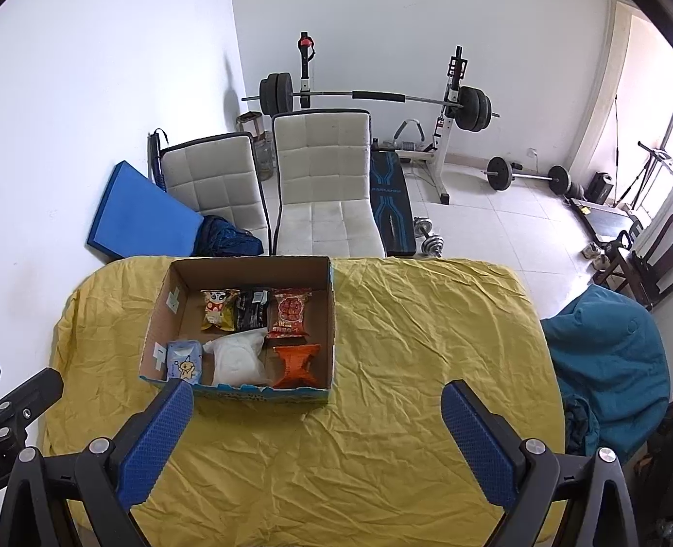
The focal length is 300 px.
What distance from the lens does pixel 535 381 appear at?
50.4 cm

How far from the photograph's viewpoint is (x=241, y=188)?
1.070 metres

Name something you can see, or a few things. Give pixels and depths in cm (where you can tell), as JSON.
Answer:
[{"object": "open cardboard box", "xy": [158, 314], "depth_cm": 49.2}, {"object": "yellow-covered table", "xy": [367, 427], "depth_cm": 47.4}, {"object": "teal beanbag", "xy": [610, 354]}]

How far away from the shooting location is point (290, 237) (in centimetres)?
117.1

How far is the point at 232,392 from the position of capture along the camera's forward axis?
42.2cm

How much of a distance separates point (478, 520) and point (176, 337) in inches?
27.80

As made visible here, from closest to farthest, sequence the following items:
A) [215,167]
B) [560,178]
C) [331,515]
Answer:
[331,515] < [215,167] < [560,178]

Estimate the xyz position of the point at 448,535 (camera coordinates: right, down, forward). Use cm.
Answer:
(21.0, 45.1, 34.6)

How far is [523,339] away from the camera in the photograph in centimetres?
56.3

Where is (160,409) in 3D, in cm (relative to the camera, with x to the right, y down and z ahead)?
(-5.9, 4.5, 8.0)

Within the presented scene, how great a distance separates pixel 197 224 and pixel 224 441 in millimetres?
838

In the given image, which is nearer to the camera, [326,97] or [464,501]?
[464,501]

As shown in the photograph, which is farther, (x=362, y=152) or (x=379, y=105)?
(x=379, y=105)

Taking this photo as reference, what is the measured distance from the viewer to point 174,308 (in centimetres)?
54.9

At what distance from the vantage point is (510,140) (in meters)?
2.133

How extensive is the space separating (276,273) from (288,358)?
0.179 m

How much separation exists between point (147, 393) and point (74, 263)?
1.406 ft

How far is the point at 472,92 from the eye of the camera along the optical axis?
1.534m
